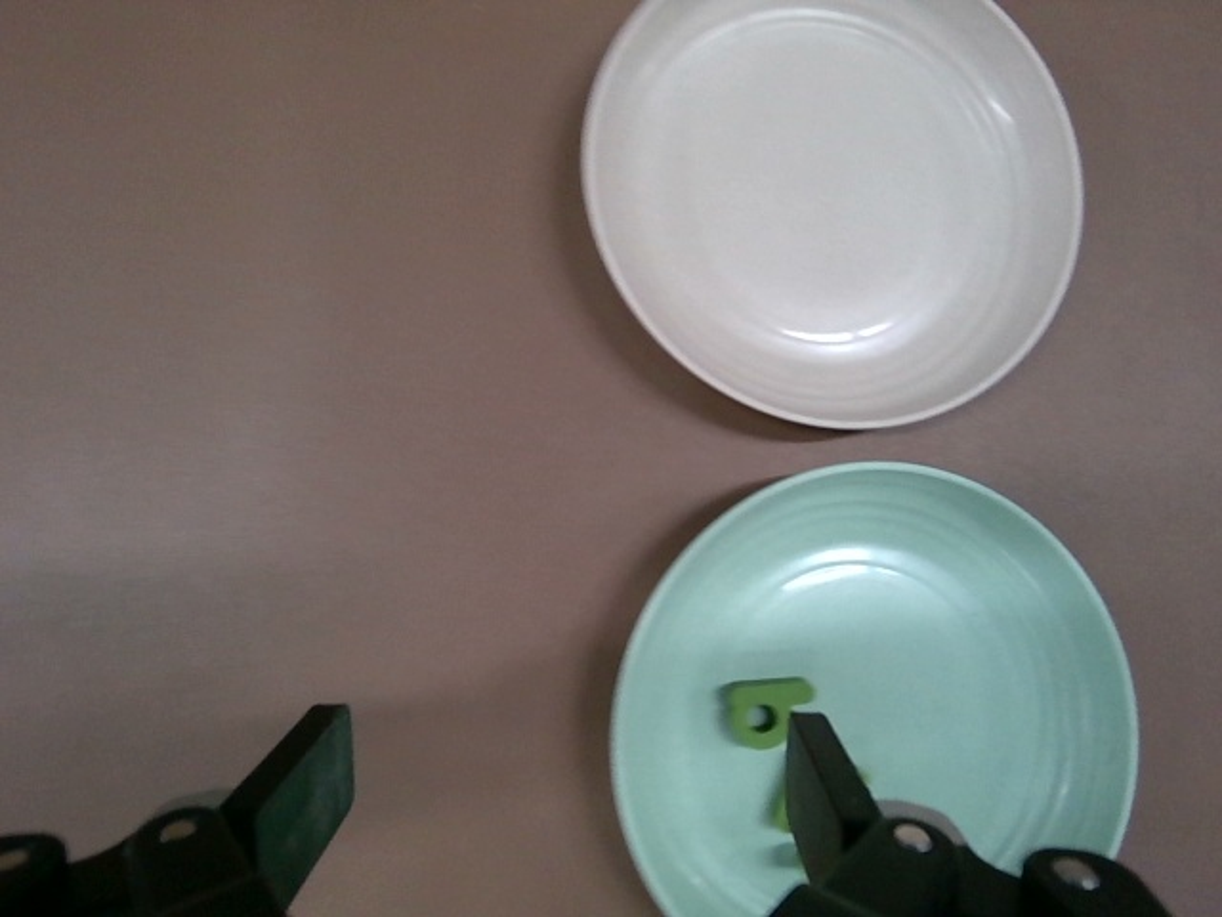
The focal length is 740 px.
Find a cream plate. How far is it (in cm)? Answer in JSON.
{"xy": [833, 186], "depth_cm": 30.6}
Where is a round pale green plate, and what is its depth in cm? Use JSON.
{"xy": [951, 639], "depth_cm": 29.4}
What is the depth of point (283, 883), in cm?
12.1
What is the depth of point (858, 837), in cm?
11.1
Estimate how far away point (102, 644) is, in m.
0.27
